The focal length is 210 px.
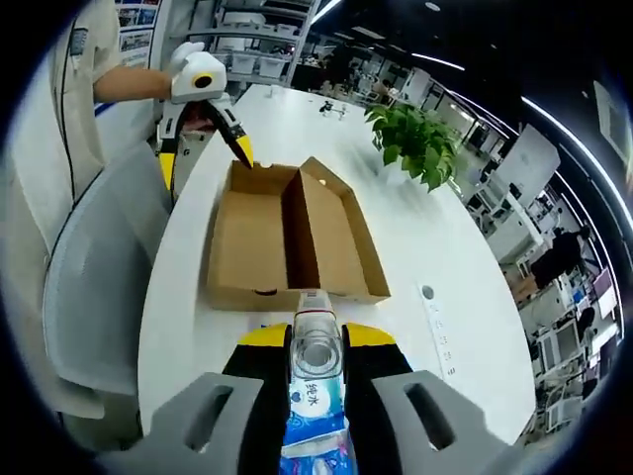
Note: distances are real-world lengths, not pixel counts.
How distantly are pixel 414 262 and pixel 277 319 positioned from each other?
377 millimetres

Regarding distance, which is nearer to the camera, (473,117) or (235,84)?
(235,84)

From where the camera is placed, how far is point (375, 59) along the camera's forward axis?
170.07 inches

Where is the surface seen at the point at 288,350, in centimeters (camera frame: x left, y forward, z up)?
(1.4, 8.7, -5.5)

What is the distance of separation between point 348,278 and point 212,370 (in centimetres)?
27.5

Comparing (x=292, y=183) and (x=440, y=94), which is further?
(x=440, y=94)

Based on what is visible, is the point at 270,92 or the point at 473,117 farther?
the point at 473,117

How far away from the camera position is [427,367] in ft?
1.046

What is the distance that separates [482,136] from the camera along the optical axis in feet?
12.712

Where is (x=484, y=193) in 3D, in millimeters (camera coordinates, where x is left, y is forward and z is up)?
(-2587, 2428, 623)

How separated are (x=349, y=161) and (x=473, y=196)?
3.275m

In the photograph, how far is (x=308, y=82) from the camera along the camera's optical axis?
7.576 feet

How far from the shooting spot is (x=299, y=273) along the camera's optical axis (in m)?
0.353

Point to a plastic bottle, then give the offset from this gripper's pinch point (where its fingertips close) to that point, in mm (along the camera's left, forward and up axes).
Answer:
[316,342], offset (12, -30, -1)

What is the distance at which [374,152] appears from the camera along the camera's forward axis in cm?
89.4

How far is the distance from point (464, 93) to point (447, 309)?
652.9 centimetres

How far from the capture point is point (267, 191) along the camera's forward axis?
1.589 feet

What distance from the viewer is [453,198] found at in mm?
905

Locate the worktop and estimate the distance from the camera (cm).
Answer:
(445, 257), 56.1 cm
